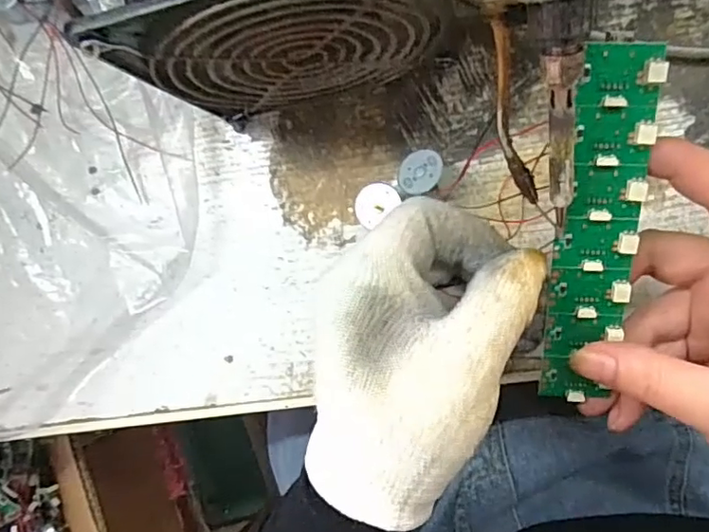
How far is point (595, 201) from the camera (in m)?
0.213
